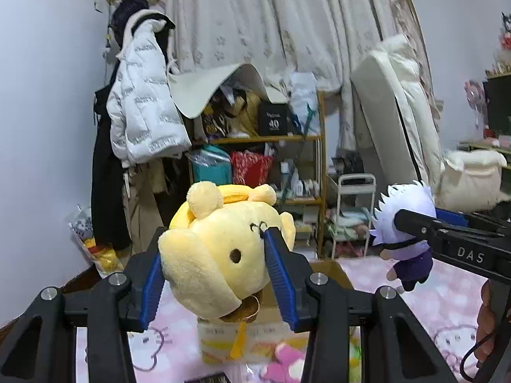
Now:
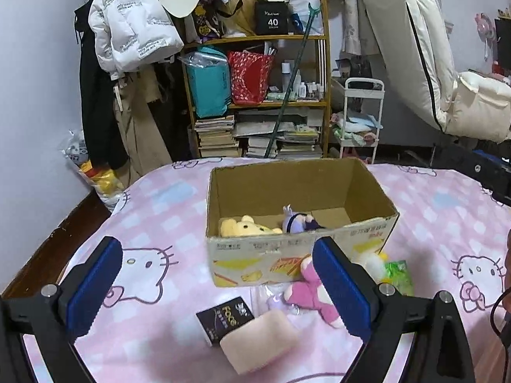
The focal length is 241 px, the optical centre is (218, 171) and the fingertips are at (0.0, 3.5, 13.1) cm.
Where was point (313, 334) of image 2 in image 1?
out of view
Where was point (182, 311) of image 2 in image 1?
[172, 379]
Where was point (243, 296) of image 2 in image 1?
[226, 372]
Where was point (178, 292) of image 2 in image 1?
[170, 364]
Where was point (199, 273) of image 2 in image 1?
[190, 351]
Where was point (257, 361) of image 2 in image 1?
out of view
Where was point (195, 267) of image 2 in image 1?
[186, 346]
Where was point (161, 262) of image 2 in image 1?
[156, 340]
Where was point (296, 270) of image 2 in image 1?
[272, 353]
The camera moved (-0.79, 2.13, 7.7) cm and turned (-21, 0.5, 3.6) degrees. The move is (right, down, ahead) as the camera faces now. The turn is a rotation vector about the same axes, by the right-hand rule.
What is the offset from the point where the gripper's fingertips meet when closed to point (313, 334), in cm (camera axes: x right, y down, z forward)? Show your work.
Same point in image 1: out of view, so can't triangulate
Depth ≈ 22.7 cm
Right of the camera ≈ 11.6 cm
Down from the camera ≈ 19.9 cm
Offset = (right, down, depth) − fingertips = (11.6, 19.9, 22.7) − (0.0, 3.5, 13.1) = (11.6, 16.4, 9.6) cm
Between the fingers? no
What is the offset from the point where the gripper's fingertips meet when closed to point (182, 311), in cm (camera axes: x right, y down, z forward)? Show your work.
Same point in image 1: (172, 379)
Lens distortion: too large to triangulate
Depth ≈ 28.0 cm
Right of the camera ≈ -4.8 cm
Down from the camera ≈ 18.7 cm
Offset = (right, down, depth) − fingertips = (-4.8, 18.7, 28.0) − (0.0, 3.5, 13.1) = (-4.8, 15.2, 14.9) cm
Between the fingers? no
